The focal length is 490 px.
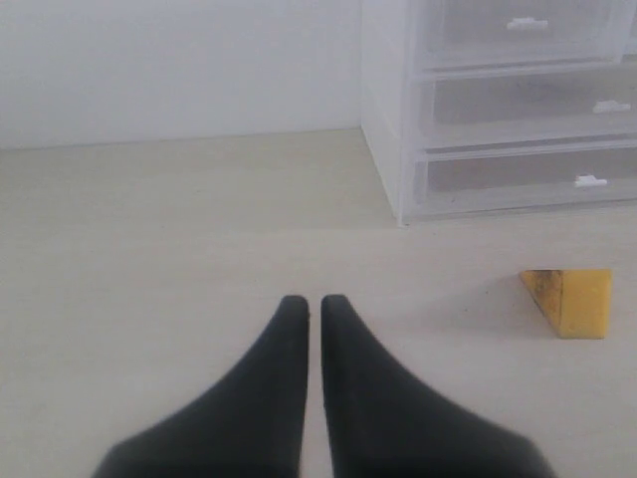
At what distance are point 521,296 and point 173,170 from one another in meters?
0.413

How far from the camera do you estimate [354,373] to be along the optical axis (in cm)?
7.9

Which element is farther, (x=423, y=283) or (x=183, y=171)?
(x=183, y=171)

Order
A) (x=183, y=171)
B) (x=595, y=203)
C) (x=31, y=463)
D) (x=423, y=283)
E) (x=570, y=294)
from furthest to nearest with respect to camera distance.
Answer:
(x=183, y=171), (x=595, y=203), (x=423, y=283), (x=570, y=294), (x=31, y=463)

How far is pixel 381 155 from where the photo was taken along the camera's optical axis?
0.536 metres

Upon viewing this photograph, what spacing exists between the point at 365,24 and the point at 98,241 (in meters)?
0.374

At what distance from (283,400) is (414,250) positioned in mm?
383

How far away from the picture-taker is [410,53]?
0.396 meters

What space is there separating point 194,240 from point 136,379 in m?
0.162

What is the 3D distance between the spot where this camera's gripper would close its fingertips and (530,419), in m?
0.236

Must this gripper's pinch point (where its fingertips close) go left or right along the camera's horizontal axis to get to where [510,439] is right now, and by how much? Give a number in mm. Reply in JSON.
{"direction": "right", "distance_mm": 21}

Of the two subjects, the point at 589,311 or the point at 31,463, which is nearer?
the point at 31,463

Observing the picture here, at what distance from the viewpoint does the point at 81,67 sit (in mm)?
612

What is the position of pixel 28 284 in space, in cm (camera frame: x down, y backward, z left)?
(5.8, -42.7, 24.9)

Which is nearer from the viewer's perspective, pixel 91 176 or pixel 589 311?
pixel 589 311

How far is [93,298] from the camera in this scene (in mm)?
408

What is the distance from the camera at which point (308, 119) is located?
0.667 metres

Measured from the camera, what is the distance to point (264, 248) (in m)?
0.456

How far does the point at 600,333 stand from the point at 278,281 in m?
0.242

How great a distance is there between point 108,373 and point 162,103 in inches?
15.73

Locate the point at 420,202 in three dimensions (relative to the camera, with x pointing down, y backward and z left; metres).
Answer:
(-0.014, -0.469, -0.100)

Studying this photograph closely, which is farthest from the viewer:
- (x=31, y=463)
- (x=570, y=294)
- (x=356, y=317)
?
(x=570, y=294)

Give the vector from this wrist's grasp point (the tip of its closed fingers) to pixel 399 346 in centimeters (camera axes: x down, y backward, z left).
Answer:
(6.0, -23.0, -5.7)

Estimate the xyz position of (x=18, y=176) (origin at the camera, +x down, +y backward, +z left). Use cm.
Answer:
(-4.9, -60.4, 36.4)

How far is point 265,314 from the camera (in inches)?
15.04

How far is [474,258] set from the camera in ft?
1.404

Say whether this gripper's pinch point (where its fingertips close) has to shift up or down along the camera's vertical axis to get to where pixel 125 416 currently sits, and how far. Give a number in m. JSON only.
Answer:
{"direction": "down", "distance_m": 0.094}
